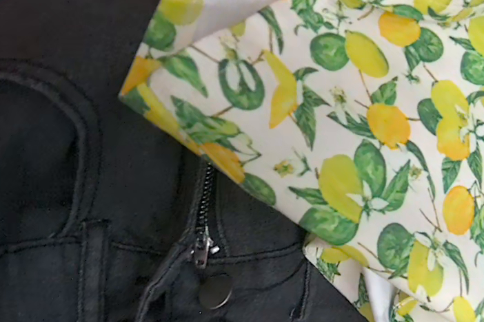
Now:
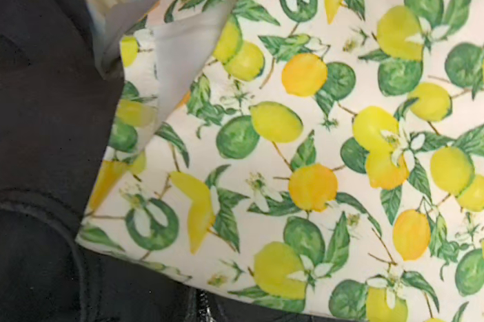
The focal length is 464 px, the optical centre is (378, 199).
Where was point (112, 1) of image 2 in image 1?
out of view
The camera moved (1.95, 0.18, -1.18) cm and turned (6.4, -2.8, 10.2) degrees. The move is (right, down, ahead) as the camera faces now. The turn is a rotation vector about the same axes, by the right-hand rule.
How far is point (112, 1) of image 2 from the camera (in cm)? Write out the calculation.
In image 1: out of view, so can't triangulate
Estimated depth ≈ 37.6 cm
